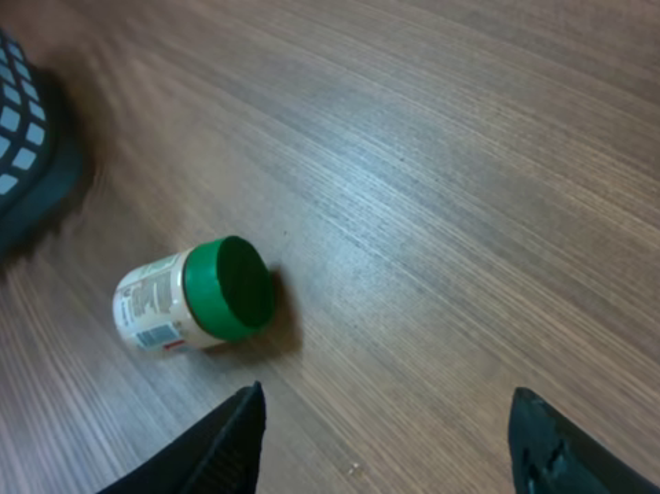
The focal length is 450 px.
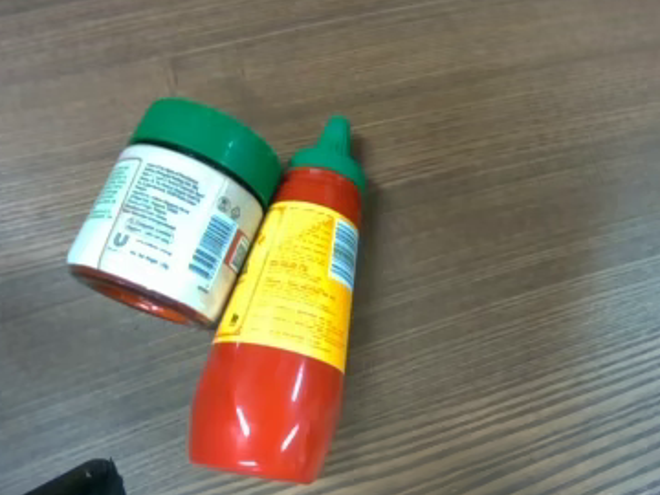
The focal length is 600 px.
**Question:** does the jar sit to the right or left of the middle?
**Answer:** left

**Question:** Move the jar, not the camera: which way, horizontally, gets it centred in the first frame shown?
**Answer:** right

